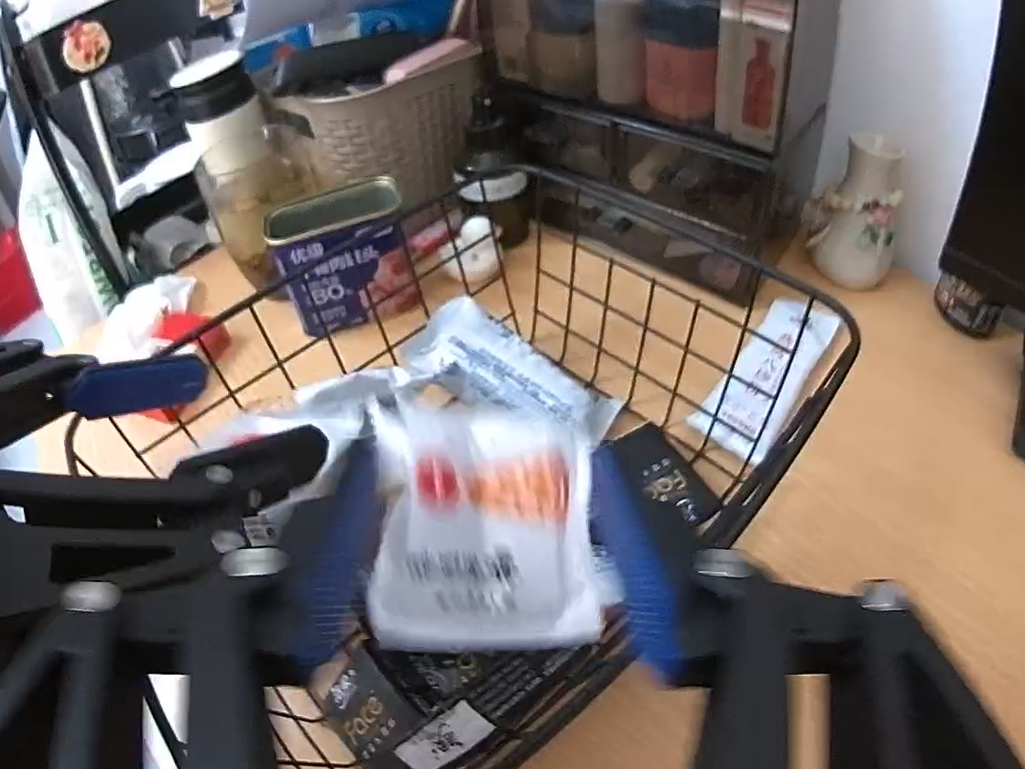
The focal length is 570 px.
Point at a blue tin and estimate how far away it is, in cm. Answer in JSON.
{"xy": [307, 232], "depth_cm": 34.2}
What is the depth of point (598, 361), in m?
0.35
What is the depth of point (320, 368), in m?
0.38
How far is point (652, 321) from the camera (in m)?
0.37
